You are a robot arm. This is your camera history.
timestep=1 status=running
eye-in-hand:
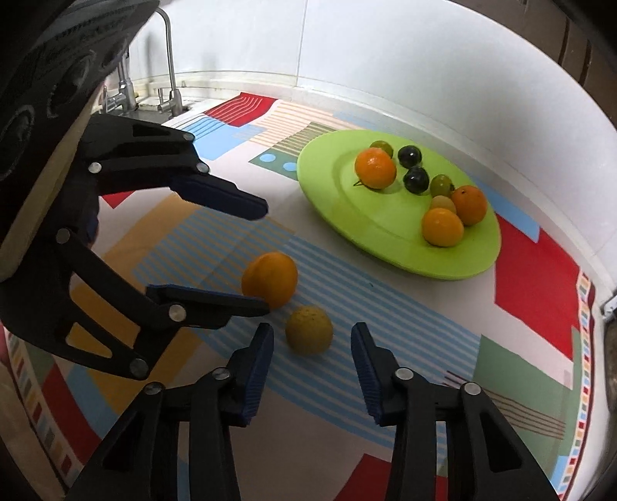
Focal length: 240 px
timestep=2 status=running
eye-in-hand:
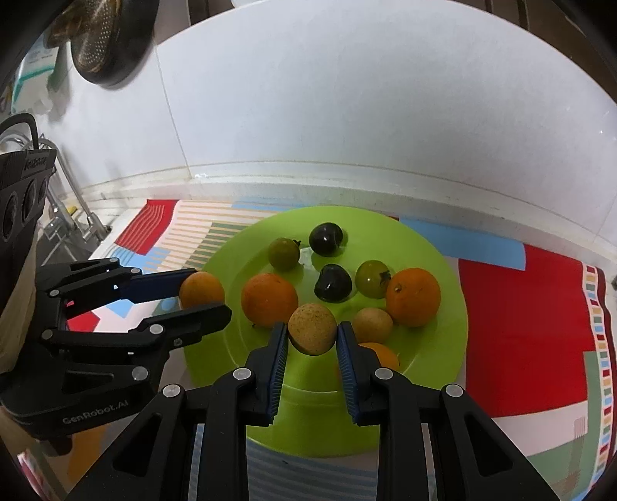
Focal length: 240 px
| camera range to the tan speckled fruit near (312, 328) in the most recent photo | 10.8 cm |
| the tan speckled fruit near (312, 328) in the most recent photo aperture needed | 2.4 cm |
